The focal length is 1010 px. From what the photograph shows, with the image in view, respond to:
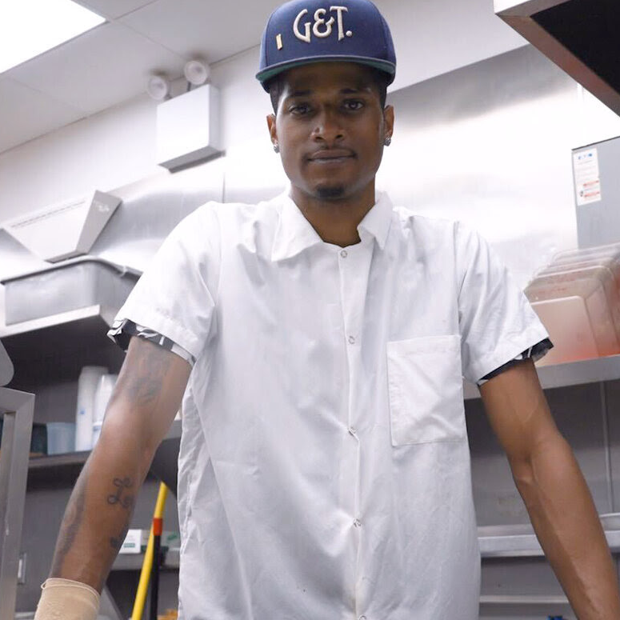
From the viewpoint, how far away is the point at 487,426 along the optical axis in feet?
8.85

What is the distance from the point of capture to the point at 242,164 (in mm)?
3507

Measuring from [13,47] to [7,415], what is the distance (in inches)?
106

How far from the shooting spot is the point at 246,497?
50.7 inches

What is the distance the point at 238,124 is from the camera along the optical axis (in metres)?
3.68

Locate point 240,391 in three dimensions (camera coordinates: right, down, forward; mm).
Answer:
(-92, 108, 1341)

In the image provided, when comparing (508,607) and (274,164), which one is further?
(274,164)

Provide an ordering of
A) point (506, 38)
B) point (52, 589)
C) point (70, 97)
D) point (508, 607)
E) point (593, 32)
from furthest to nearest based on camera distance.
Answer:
point (70, 97) → point (506, 38) → point (508, 607) → point (593, 32) → point (52, 589)

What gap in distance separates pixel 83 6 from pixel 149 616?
2.02 metres

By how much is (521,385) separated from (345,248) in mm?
310

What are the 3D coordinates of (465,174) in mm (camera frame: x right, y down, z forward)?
(455, -396, 2957)

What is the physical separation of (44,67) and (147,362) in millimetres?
2830

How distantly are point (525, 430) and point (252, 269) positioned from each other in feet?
1.41

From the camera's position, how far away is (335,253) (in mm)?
1416

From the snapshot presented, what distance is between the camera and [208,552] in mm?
1291

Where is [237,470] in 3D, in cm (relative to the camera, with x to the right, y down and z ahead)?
(-9, 21, 130)

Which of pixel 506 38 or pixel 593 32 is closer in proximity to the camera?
pixel 593 32

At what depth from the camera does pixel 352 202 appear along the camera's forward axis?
4.67 feet

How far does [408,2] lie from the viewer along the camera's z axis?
3348mm

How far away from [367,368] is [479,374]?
162 millimetres

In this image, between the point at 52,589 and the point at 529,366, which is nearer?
the point at 52,589

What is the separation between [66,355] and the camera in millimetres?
3849

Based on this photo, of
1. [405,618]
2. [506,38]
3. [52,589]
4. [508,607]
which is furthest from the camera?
[506,38]
